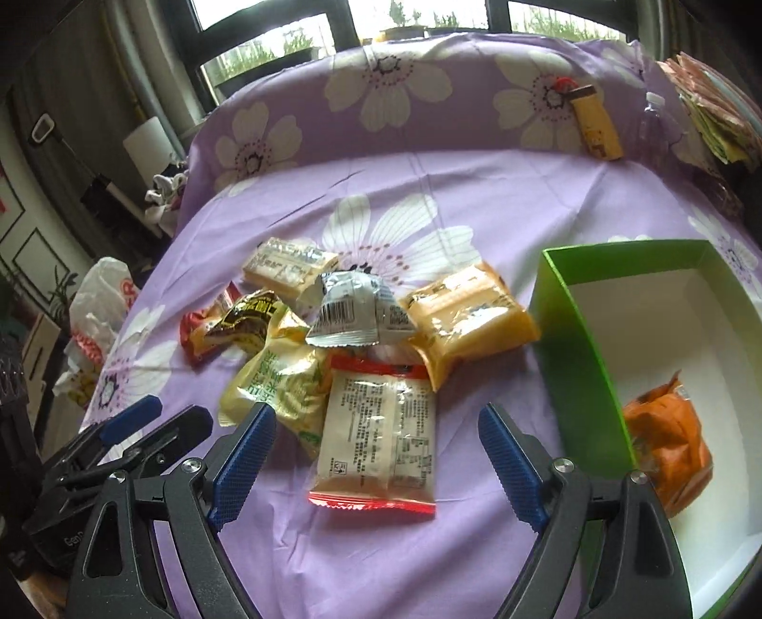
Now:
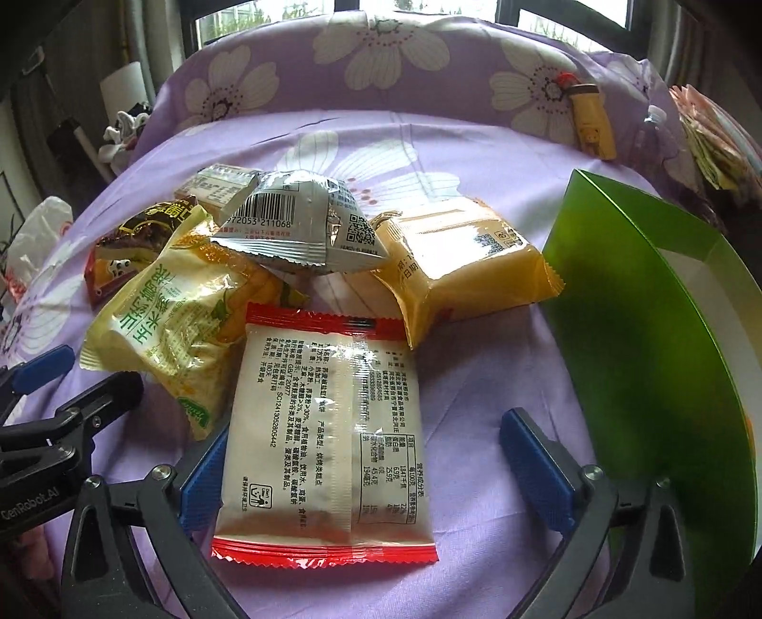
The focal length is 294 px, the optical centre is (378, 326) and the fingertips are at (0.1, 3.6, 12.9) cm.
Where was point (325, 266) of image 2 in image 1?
[378, 343]
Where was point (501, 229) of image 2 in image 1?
[495, 296]
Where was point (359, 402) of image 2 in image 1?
[398, 418]
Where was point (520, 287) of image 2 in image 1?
[510, 338]
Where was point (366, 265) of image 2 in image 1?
[404, 337]
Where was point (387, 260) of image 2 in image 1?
[417, 332]
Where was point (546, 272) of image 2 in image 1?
[529, 324]
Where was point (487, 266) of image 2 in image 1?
[484, 331]
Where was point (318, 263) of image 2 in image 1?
[374, 342]
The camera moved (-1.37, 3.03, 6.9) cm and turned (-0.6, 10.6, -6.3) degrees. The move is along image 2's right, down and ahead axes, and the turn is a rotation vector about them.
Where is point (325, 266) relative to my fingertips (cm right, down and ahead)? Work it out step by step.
Same point in image 1: (378, 343)
Lens distortion: small
Without the rotation = (378, 343) rotated by (0.6, -10.6, 6.3) degrees = (321, 337)
Disparity in y = 337 - 266 = 71 px
Pixels from centre = 337 - 326 = 11 px
Depth = (focal length × move down - pixels from centre × move ahead) / disparity = (294 × 3.03 - 11 × 6.9) / 71 = (890.82 - 75.9) / 71 = 814.92 / 71 = 11.5 cm
Right of the camera = (x - centre x) × depth / focal length = (325 - 378) × 11.5 / 294 = -2.1 cm
Down from the camera = (y - centre y) × depth / focal length = (266 - 326) × 11.5 / 294 = -2.3 cm
Offset = (right, down, depth) - fingertips = (-2.1, -2.3, 11.5) - (0.1, 3.6, 12.9) = (-2.2, -5.9, -1.4) cm
Is that point where the fingertips would close? no
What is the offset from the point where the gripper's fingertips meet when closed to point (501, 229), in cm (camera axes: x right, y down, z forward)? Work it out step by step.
Same point in image 1: (495, 296)
Lens distortion: too large to triangulate
Estimated depth ≈ 12.6 cm
Right of the camera ≈ 5.8 cm
Down from the camera ≈ -4.6 cm
Offset = (right, down, depth) - fingertips = (5.8, -4.6, 12.6) - (0.1, 3.6, 12.9) = (5.7, -8.2, -0.3) cm
Is that point where the fingertips would close? no
